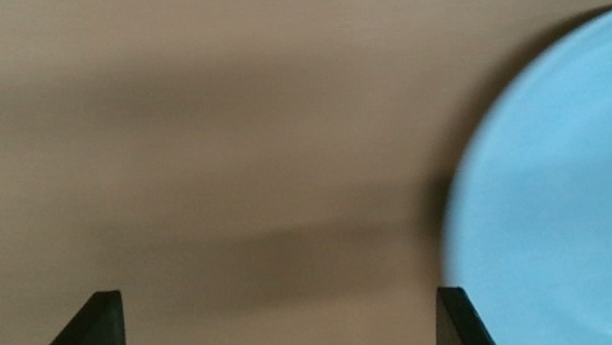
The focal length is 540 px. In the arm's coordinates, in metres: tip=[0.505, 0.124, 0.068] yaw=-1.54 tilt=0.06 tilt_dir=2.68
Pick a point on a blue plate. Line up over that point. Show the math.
Blue plate: pixel (601, 225)
Where the gripper would land: (293, 211)
Gap right in the picture ≈ 0.134 m
Gap up in the picture ≈ -0.007 m
Picture right, in the arm's axes = (cos(yaw), sin(yaw)) = (cos(-1.54), sin(-1.54)) = (0.031, -1.000)
Picture up, in the arm's axes = (-sin(yaw), cos(yaw)) = (1.000, 0.031)
Move = gap right × picture right + gap up × picture up = 0.134 × (0.031, -1.000) + (-0.007) × (1.000, 0.031) = (-0.003, -0.134) m
Goal = tip + move = (0.505, 0.124) + (-0.003, -0.134) = (0.502, -0.010) m
Distance to move = √((-0.003)² + (-0.134)²) = 0.134 m
Lined up before moving (within 0.02 m)? 0.134 ≥ 0.02, so no
